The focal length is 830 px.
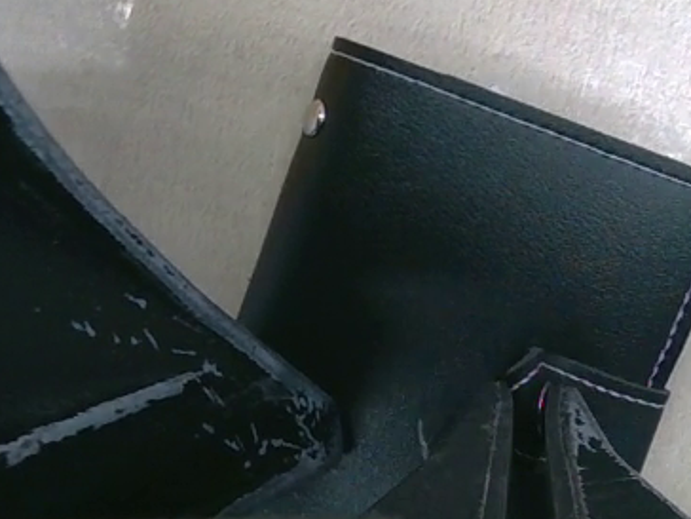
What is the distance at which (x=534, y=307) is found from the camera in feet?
0.481

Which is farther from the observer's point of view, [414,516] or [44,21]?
[44,21]

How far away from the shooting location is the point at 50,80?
183 mm

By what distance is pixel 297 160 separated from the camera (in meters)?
0.160

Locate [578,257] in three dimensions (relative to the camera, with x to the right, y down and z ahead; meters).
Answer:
(0.041, 0.000, 0.143)

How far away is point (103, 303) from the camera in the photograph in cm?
12.1

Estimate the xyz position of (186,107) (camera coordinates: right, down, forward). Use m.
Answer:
(-0.030, -0.030, 0.177)

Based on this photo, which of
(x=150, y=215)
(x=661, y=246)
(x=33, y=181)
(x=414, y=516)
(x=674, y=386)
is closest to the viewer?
(x=414, y=516)

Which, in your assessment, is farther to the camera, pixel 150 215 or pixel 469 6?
pixel 150 215

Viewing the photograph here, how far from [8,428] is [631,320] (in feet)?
0.316

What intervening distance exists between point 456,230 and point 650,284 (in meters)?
0.036

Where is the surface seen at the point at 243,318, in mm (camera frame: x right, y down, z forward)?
(-18, 11, 167)

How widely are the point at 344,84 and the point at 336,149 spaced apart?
0.012m

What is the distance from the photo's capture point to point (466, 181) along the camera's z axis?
0.147 meters

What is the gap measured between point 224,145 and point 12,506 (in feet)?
0.291

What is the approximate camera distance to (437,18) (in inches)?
6.39

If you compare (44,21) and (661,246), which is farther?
(44,21)

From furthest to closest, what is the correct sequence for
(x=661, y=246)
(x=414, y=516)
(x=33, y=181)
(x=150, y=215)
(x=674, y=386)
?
(x=150, y=215)
(x=674, y=386)
(x=661, y=246)
(x=33, y=181)
(x=414, y=516)

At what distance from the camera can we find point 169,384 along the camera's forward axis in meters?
0.127

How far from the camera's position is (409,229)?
15.2cm

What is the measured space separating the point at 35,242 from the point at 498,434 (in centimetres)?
6.4

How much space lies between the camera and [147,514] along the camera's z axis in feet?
0.399

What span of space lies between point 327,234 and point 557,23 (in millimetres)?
60
